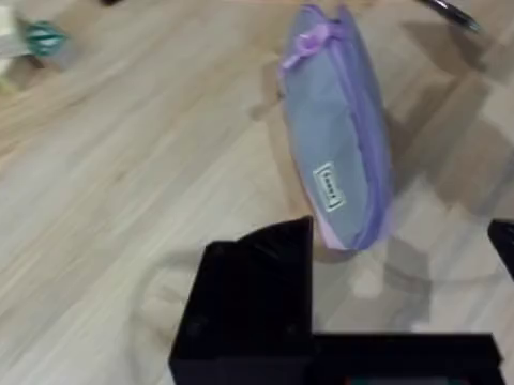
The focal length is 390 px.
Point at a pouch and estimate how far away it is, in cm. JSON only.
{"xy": [334, 139], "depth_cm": 32.4}
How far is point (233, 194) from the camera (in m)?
0.378
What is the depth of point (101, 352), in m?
0.330
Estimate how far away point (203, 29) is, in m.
0.416
